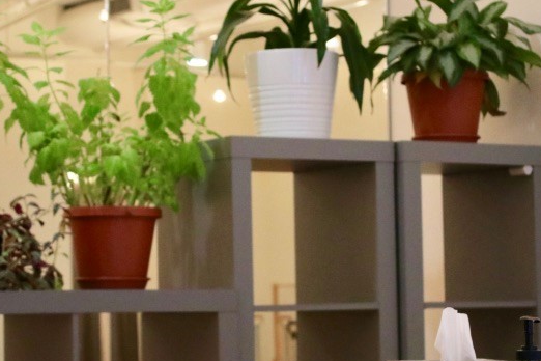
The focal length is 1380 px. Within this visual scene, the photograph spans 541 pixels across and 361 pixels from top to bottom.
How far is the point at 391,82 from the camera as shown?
4.45 metres

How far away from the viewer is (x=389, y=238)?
3.69 meters

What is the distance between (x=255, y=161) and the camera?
3.62 metres

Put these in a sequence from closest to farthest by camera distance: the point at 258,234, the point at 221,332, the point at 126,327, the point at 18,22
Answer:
the point at 221,332, the point at 258,234, the point at 126,327, the point at 18,22

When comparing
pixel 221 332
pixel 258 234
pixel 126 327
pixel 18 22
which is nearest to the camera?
pixel 221 332

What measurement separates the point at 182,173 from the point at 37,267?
17.6 inches

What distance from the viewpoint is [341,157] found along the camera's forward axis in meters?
3.63

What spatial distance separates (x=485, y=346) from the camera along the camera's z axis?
3.98m

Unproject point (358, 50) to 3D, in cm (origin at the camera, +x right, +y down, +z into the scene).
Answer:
(24, -36, 379)

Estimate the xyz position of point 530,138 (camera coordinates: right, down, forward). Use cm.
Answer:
(76, -12, 400)

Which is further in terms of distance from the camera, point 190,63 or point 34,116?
point 190,63

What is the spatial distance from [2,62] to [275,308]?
945mm

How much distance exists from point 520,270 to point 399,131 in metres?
0.72

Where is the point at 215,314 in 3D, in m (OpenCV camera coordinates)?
(-0.14, 0.34, 3.51)

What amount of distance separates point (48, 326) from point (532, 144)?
1484mm

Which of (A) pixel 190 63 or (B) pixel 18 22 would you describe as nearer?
(A) pixel 190 63

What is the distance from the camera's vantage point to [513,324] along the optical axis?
13.0 feet

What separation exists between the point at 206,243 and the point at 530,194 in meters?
0.95

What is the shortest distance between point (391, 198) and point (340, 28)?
49 centimetres

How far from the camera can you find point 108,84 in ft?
11.7

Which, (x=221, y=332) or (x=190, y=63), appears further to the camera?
(x=190, y=63)

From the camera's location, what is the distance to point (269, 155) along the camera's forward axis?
3.53 metres

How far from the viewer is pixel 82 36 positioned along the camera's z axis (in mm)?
5854
